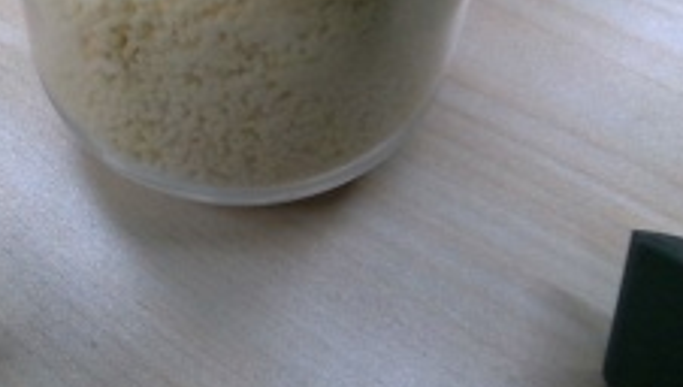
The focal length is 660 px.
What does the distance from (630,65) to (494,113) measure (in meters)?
0.04

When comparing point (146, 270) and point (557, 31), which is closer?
point (146, 270)

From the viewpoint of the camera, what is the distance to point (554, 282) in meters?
0.13

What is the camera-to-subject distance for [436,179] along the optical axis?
138 millimetres

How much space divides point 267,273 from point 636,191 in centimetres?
7.6

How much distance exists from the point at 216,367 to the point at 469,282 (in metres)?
0.05

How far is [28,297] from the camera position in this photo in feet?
0.37

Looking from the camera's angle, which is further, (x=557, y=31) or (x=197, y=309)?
(x=557, y=31)

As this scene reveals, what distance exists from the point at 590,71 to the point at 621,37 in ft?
0.04

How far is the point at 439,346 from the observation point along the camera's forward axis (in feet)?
0.39

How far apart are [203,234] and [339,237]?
0.03 meters

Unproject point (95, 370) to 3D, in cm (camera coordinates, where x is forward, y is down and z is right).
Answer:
(10.7, 3.0, -4.2)

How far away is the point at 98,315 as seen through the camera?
112mm

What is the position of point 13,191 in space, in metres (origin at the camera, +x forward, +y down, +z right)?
(0.122, 0.000, -0.065)

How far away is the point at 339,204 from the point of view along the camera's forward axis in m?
0.13

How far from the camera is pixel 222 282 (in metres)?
0.12

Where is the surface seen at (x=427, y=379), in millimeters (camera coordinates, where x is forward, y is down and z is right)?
(116, 32, 14)

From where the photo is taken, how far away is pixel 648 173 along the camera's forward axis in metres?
0.14

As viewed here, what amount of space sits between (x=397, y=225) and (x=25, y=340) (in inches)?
2.84

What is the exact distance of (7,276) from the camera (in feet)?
0.37

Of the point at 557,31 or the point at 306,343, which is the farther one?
the point at 557,31
